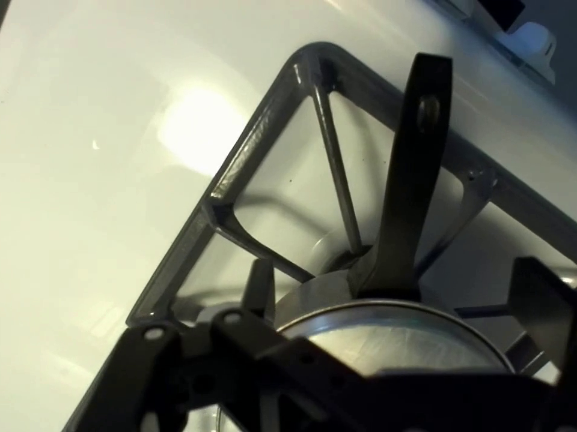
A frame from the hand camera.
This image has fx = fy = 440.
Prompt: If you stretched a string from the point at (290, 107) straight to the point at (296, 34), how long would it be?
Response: 4.1 centimetres.

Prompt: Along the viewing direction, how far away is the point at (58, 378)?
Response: 36.9 centimetres.

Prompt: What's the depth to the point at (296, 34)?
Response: 25.1 centimetres.

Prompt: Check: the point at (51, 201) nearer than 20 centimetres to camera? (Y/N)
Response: N.

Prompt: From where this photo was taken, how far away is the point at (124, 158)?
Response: 29.5 centimetres.

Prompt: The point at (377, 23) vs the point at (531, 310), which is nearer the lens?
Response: The point at (531, 310).

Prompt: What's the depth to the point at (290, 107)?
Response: 25.8 centimetres.

